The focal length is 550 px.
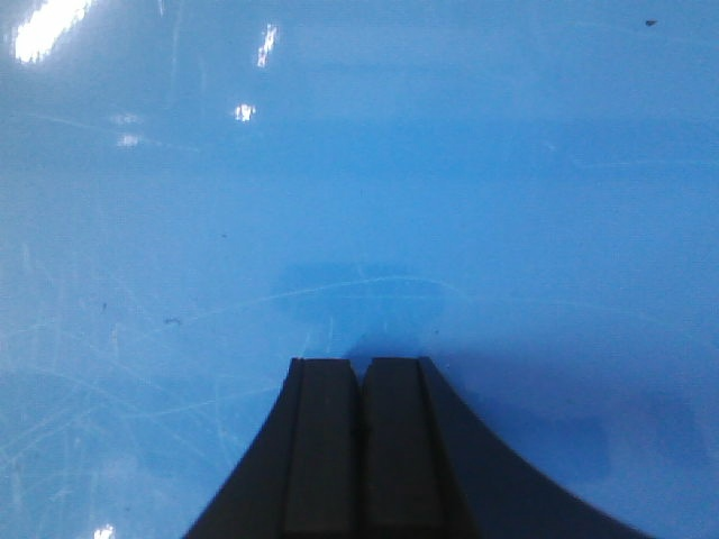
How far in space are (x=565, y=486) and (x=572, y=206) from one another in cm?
6.1

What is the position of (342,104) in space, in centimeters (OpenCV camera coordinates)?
(-0.3, -3.3, 12.6)

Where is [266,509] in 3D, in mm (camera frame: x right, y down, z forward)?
(-11, 32, 70)

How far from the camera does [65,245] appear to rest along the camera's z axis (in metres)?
0.130

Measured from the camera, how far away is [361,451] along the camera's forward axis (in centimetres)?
8.3

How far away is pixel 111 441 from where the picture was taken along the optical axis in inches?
4.99

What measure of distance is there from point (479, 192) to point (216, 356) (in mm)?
70

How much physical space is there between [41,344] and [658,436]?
13.9 centimetres

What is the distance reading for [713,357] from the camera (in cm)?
12.1

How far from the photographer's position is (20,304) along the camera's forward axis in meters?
0.129

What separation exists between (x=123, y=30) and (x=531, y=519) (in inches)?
5.00

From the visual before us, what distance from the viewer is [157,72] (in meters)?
0.128

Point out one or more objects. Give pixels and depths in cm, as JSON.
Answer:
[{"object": "door", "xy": [360, 170], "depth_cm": 12.6}]

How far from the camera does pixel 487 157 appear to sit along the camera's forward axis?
4.92 inches

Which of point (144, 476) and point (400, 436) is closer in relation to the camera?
point (400, 436)

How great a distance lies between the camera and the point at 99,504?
0.414 feet

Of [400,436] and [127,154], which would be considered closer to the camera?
[400,436]
